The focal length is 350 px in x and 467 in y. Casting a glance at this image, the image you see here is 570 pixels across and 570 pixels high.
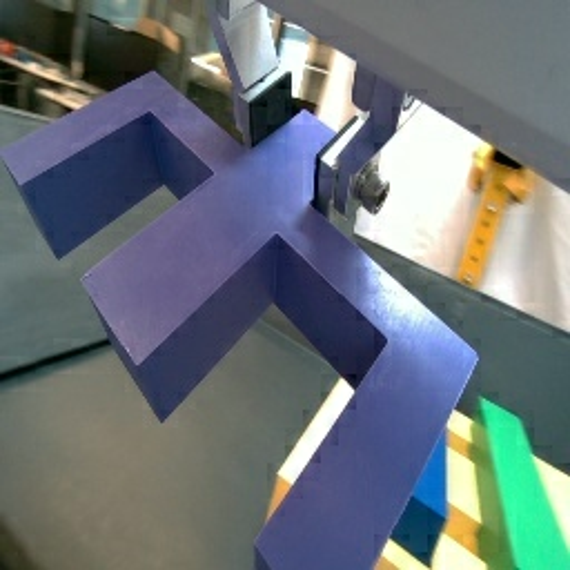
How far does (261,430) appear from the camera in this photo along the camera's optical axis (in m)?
0.348

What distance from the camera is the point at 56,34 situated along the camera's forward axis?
271.9 cm

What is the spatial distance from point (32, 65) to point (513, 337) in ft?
9.731

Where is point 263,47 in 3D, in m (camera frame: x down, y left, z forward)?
(-0.066, 0.006, 0.129)

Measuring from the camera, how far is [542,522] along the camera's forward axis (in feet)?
0.733

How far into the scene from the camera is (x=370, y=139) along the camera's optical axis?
0.370 ft

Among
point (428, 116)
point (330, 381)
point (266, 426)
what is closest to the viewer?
point (266, 426)

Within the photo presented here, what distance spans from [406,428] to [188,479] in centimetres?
23.1

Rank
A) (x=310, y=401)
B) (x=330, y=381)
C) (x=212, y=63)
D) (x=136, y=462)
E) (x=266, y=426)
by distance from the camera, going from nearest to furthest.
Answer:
(x=136, y=462) < (x=266, y=426) < (x=310, y=401) < (x=330, y=381) < (x=212, y=63)

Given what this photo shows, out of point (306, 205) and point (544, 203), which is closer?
point (306, 205)

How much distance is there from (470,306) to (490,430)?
0.586 feet

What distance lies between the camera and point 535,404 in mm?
422

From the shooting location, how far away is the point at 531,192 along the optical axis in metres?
0.480

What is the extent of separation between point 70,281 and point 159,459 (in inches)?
7.09

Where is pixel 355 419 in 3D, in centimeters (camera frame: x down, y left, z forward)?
(2.5, -1.9, 8.6)

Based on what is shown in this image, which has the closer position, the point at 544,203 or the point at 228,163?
the point at 228,163

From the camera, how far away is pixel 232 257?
0.107 metres

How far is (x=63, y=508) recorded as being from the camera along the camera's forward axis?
0.223 m

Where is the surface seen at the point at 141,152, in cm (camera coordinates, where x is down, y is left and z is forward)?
(-4.2, 5.9, 14.7)

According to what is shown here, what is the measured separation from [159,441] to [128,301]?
22.6 centimetres

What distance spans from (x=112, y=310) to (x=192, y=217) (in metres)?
0.034

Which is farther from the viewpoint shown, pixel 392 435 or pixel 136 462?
pixel 136 462

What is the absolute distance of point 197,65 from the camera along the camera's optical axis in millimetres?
3052
